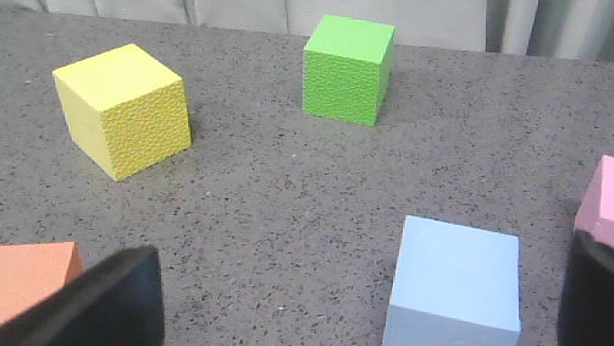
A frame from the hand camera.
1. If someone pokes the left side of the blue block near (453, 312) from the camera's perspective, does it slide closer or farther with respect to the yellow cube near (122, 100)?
farther
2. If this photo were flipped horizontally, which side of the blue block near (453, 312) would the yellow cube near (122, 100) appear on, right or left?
right
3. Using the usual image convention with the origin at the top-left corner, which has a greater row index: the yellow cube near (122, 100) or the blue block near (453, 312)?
the blue block
